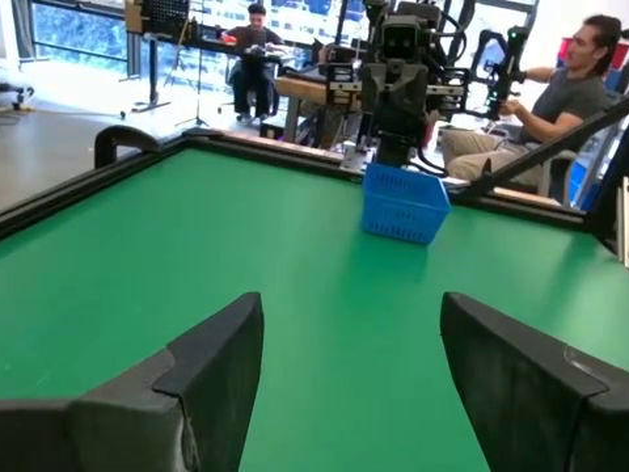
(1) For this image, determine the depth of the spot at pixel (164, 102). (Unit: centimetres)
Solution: Around 369.7 cm.
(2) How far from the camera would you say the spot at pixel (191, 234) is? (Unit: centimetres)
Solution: Around 47.2 cm.
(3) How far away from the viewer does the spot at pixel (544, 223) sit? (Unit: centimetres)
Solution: Around 72.2 cm.
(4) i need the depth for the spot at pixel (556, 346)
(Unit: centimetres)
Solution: Around 7.4 cm.
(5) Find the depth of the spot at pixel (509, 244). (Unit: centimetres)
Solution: Around 61.3 cm.
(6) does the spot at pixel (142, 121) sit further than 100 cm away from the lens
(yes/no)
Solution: Yes.
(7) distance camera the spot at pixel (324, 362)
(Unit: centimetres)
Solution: Around 31.9 cm.
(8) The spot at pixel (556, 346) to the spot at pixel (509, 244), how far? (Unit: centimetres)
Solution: Around 58.9 cm.
